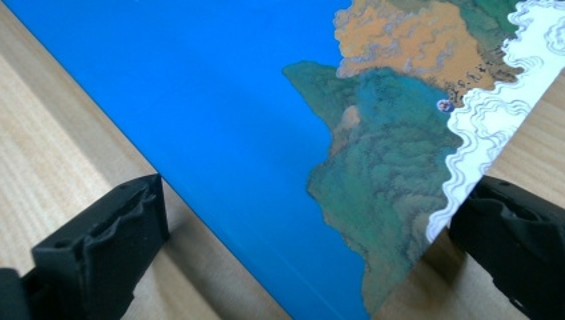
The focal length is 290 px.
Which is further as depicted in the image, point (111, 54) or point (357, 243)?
point (111, 54)

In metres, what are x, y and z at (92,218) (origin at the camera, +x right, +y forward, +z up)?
(-0.041, 0.062, -0.013)

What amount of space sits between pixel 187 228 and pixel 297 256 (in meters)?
0.04

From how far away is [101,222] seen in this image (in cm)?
6.1

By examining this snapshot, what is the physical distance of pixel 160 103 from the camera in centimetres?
9.7

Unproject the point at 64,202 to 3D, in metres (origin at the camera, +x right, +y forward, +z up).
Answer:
(-0.079, 0.105, -0.015)

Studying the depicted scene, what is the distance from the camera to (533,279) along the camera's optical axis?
60 millimetres

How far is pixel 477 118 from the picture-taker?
0.07m

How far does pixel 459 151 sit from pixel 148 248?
0.273 feet

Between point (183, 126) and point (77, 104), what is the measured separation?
6.6 cm

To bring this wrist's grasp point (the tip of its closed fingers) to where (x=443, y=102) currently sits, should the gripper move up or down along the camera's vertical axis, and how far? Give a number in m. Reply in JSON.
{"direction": "up", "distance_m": 0.022}

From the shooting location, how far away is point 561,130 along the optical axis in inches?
4.65

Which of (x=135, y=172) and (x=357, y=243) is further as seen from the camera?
(x=135, y=172)

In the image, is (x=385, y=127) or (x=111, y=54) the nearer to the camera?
(x=385, y=127)

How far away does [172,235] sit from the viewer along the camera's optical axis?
0.325 feet

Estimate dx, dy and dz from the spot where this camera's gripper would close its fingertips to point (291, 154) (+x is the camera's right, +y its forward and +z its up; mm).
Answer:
(-6, -27, 8)

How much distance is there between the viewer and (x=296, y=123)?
8.9 cm

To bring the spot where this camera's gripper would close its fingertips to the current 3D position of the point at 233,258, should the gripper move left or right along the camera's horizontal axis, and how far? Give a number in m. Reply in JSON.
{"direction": "left", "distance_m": 0.025}

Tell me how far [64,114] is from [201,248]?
85mm

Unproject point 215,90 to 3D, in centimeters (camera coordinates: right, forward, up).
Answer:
(-2.3, 9.8, 2.3)

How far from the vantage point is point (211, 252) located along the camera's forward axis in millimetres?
98

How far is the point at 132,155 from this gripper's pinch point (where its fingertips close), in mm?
68

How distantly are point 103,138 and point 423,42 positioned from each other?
0.12 meters

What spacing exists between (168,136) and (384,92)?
6.7cm

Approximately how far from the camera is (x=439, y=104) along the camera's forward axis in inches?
3.08
